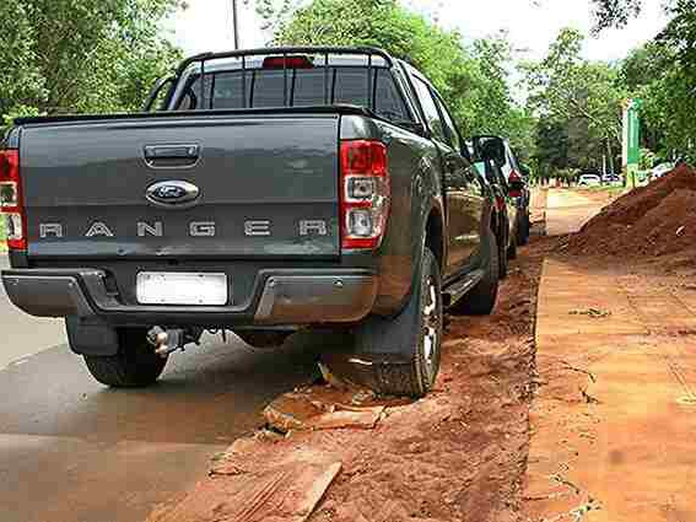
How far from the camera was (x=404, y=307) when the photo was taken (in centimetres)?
468

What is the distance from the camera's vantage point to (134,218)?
14.5 feet

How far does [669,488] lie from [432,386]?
210cm

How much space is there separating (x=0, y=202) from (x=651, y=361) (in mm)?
3501

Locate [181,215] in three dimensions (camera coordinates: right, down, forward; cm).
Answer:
(-79, -21, 434)

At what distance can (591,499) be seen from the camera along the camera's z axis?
9.96 ft

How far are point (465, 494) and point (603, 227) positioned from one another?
35.6ft

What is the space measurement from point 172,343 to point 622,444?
7.84 feet

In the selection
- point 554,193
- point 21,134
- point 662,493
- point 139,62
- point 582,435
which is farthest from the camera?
point 554,193

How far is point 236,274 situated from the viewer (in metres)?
4.35

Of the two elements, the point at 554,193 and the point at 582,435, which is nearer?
the point at 582,435

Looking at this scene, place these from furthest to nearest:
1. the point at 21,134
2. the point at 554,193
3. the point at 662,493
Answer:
the point at 554,193 > the point at 21,134 > the point at 662,493

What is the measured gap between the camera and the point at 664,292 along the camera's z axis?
7.79m

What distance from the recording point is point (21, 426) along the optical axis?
16.0 ft

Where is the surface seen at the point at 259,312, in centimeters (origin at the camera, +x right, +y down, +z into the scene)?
(-41, 24, 429)

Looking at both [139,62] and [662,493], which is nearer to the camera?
[662,493]

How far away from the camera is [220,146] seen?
4.23m

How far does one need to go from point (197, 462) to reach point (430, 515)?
1304 mm

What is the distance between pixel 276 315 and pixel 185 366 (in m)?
2.20

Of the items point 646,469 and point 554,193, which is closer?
point 646,469

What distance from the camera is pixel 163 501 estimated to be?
369 cm

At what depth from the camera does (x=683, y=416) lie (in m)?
3.90

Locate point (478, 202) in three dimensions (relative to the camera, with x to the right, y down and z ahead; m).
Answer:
(0.99, -0.45, 7.04)
